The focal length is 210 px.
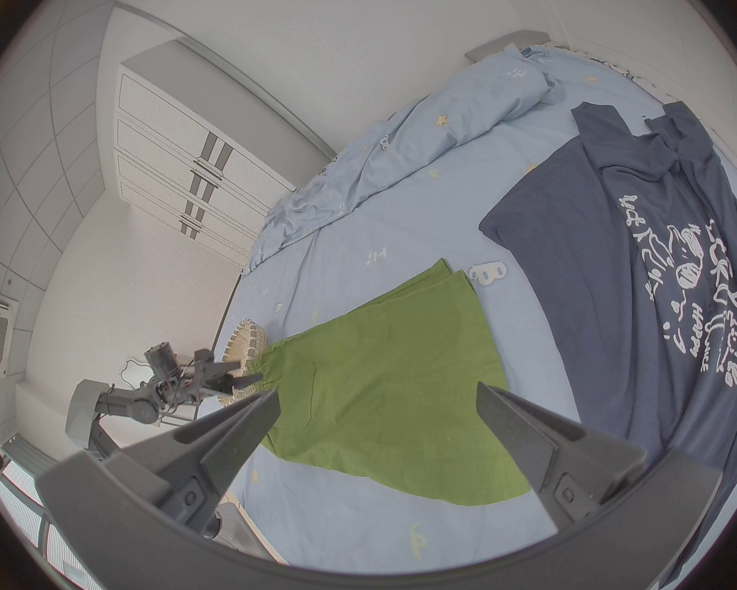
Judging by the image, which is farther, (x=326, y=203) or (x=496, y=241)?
(x=326, y=203)

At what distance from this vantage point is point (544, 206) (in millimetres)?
218

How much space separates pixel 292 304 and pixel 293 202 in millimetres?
501

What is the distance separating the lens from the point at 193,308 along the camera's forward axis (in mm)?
2541

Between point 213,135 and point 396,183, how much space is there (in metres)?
1.206

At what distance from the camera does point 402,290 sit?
0.343 meters

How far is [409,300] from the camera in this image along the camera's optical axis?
12.53 inches

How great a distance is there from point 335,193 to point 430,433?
2.135 ft

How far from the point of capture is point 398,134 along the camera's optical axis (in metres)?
0.492

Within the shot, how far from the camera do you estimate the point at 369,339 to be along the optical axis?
13.14 inches

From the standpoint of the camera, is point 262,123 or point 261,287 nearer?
point 261,287

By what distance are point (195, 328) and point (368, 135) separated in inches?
131.79

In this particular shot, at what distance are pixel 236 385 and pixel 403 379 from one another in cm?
33.8

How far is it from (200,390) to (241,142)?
130.5 centimetres

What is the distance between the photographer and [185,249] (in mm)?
2013

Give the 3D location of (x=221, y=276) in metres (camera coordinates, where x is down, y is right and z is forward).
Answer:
(-0.226, -1.939, 2.471)

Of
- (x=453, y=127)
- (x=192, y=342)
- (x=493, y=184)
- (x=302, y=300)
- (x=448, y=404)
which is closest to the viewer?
(x=448, y=404)

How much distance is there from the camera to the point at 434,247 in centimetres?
33.9

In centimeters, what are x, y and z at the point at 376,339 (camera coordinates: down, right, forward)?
(6.9, 1.2, 32.5)

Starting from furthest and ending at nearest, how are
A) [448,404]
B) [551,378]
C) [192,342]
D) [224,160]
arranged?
[192,342], [224,160], [448,404], [551,378]

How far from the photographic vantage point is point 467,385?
0.212 metres

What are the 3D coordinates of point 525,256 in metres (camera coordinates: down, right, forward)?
(-0.046, 0.193, 0.221)

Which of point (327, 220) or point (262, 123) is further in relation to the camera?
point (262, 123)
